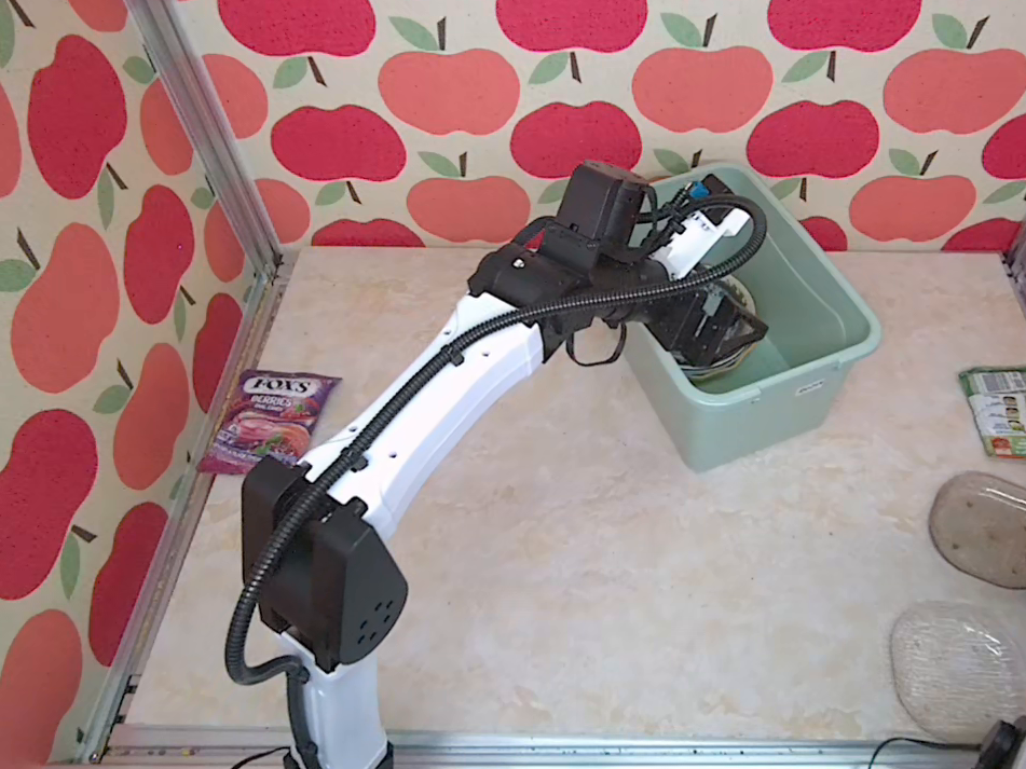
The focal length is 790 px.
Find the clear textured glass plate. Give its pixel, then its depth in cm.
(917, 650), 85.4 cm
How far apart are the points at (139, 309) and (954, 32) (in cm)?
105.3
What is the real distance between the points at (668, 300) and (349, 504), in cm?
32.7
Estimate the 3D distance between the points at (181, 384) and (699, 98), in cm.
79.1
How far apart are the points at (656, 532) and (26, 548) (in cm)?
64.9
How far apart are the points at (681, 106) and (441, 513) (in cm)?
62.5
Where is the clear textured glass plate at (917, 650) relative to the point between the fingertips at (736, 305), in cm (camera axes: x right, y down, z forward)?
21.0, 37.0, 8.5
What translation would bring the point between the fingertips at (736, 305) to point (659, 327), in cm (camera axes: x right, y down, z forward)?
-7.9, 2.1, -6.2
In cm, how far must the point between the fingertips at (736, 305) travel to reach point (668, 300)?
10.9
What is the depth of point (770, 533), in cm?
94.5
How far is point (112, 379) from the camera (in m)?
0.895
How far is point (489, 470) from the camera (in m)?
0.999
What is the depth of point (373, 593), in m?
0.489
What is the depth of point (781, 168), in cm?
116.0
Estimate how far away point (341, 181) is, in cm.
116.9
